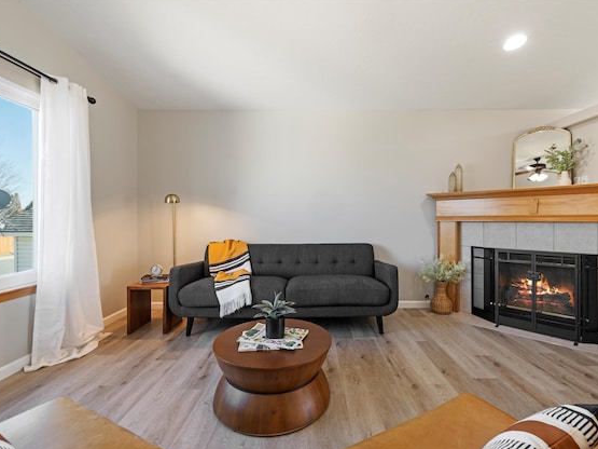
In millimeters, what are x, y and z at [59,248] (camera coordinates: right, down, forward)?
(-1873, 192, 2309)

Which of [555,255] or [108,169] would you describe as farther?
[108,169]

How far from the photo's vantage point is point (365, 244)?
3.34m

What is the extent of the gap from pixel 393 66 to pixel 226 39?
5.04ft

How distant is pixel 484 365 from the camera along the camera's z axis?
2.04 metres

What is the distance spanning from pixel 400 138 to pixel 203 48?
2363 millimetres

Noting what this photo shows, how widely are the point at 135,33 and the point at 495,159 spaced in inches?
157

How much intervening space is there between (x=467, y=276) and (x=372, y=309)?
141 cm

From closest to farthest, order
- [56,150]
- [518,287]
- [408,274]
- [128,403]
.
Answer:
1. [128,403]
2. [56,150]
3. [518,287]
4. [408,274]

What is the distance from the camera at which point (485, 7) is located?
1.99 m

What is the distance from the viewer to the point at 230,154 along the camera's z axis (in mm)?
3570

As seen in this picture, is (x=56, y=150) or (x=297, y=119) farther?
(x=297, y=119)

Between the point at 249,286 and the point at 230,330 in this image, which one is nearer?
the point at 230,330

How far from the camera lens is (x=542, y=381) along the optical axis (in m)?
1.82

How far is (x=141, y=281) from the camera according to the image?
2.89 meters

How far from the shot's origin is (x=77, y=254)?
2.44m

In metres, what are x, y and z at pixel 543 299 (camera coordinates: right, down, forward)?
(2.40, 0.74, 2.66)

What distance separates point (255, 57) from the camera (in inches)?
103

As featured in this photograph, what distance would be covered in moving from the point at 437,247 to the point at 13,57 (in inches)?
165

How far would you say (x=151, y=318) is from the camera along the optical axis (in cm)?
316

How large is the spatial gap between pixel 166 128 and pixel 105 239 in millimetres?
1498

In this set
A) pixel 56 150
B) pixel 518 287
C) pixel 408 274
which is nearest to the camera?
pixel 56 150

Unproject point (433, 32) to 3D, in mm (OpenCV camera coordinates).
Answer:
(1099, -1551, 2254)
